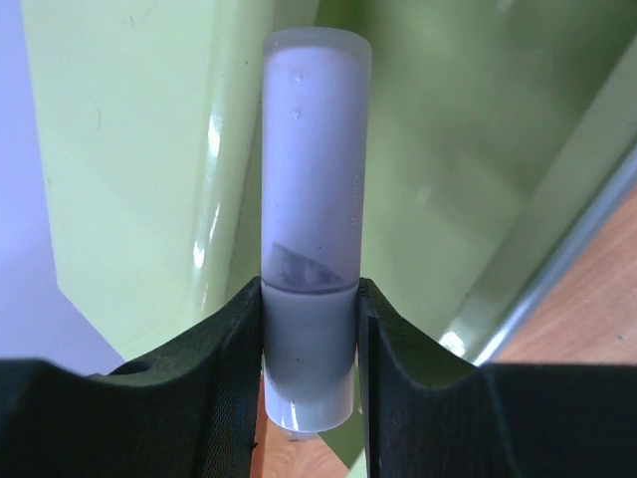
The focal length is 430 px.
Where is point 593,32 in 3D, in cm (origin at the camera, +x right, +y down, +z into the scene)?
(12.8, -9.6, 19.2)

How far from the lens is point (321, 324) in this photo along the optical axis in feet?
0.41

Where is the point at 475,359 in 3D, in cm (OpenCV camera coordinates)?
(5.5, 4.2, 14.7)

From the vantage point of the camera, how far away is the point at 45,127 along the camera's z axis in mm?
222

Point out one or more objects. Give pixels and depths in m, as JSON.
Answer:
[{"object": "pale tube", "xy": [315, 179], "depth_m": 0.117}]

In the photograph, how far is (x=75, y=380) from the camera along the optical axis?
0.137ft

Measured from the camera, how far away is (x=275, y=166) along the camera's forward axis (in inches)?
4.70

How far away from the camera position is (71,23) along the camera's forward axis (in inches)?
6.87

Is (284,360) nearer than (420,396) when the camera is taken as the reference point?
No

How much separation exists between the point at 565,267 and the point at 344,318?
0.07 metres

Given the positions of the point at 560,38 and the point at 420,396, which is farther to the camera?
the point at 560,38

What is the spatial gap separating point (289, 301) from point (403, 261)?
18.8 centimetres

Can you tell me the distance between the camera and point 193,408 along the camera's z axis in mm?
67

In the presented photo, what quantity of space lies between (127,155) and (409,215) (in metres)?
0.18

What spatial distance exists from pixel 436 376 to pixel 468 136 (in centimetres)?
20.7

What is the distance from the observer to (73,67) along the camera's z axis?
7.29 inches

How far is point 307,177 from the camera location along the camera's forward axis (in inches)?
4.59

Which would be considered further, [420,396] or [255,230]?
[255,230]
